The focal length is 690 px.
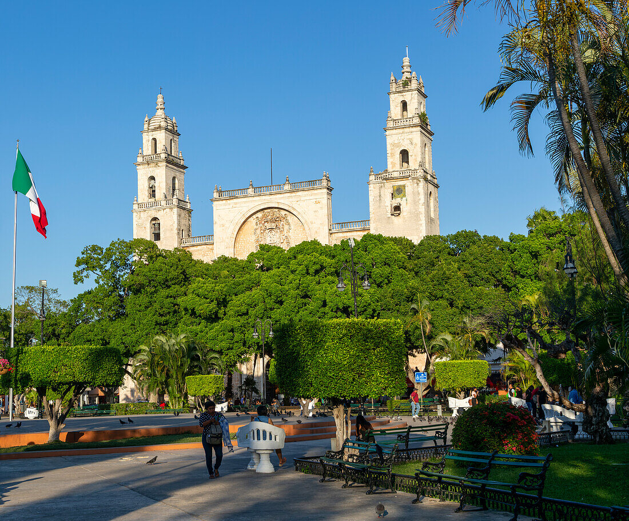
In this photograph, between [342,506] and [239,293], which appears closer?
[342,506]

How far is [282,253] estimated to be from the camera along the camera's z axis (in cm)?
4306

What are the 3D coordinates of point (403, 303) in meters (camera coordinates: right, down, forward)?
(5.03, 2.46, 38.97)

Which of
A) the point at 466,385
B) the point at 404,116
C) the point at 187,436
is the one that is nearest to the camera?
the point at 187,436

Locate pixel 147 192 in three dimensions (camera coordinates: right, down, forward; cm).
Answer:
(-1393, -567, 5734)

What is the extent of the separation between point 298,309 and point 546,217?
51.9 ft

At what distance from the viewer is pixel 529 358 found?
15.3m

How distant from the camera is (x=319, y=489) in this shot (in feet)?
33.2

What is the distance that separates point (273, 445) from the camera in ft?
40.3

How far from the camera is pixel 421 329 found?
3594cm

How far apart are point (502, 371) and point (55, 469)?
3509cm

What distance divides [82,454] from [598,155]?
12.9 m

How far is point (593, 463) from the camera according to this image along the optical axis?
39.1ft

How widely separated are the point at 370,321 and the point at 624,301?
14.8 ft

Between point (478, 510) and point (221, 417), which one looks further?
point (221, 417)

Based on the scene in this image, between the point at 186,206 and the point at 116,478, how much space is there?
153 ft

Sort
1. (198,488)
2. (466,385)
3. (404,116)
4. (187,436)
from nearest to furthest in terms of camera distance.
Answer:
(198,488)
(187,436)
(466,385)
(404,116)

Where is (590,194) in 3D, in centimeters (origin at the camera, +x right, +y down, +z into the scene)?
(444, -106, 1107)

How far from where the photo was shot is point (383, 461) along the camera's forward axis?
10734 mm

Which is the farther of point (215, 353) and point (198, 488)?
point (215, 353)

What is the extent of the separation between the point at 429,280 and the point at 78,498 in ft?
105

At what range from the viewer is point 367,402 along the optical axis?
38906 millimetres

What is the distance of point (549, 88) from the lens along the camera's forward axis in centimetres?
1243
